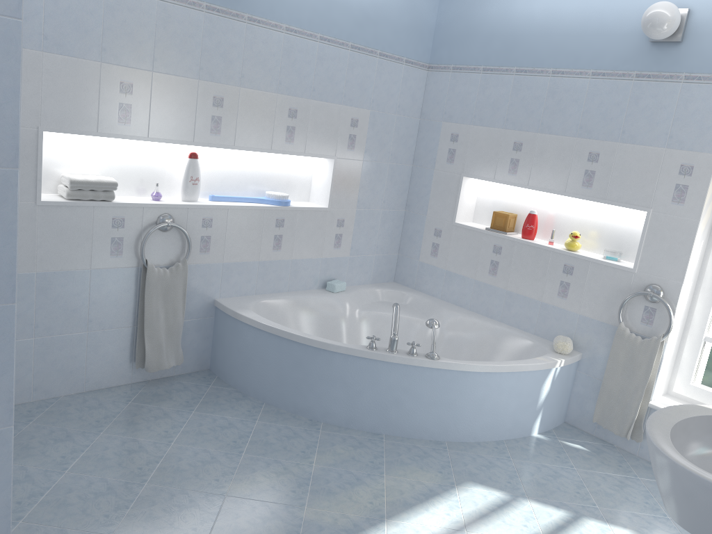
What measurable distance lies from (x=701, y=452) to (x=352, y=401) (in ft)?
5.69

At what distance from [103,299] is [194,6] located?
156cm

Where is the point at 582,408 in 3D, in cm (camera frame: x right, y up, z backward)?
(134, -84, -364)

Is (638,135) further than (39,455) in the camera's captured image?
Yes

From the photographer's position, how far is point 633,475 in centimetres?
320

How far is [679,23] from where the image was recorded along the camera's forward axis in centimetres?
306

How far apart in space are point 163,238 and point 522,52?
2.43 metres

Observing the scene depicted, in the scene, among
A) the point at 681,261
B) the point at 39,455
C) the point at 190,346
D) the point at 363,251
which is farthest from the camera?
the point at 363,251

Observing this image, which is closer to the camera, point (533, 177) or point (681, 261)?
point (681, 261)

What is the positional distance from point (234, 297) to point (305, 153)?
0.98 metres

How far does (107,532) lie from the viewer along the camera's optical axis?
7.30 feet

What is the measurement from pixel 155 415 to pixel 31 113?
153 centimetres

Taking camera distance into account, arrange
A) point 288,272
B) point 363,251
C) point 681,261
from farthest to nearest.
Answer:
point 363,251
point 288,272
point 681,261

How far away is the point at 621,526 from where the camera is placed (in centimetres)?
274

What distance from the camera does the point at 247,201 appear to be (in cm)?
373

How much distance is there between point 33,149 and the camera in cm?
277

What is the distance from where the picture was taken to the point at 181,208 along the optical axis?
3.34m

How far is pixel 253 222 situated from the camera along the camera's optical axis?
12.1 ft

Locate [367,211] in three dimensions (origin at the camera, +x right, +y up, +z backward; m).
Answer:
(0.08, 0.39, -4.31)

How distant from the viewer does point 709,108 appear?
308 cm

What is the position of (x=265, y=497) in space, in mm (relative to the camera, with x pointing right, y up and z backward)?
(-375, -960, -2567)

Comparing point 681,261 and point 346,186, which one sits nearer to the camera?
point 681,261

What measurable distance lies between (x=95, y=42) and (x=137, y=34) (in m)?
0.21
